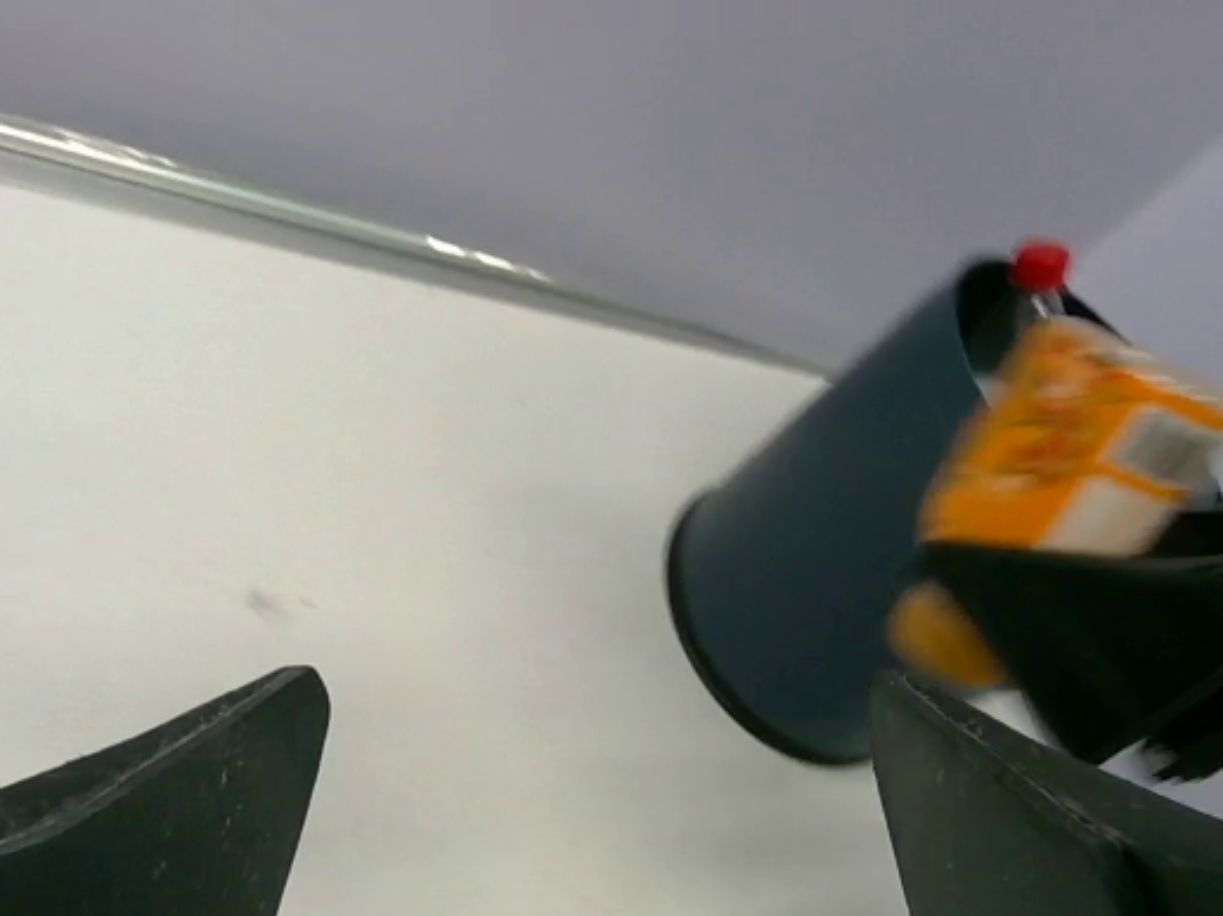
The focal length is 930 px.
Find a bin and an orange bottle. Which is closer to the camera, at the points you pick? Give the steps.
Bin: pixel (819, 569), depth ≈ 52.5 cm
Orange bottle: pixel (1070, 450), depth ≈ 27.1 cm
Compare the depths: 27.1 < 52.5
Closer to the camera: orange bottle
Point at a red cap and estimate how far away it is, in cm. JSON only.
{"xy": [1039, 261], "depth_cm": 51.2}
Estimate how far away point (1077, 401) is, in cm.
26.9
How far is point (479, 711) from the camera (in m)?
0.52
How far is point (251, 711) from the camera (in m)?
0.12
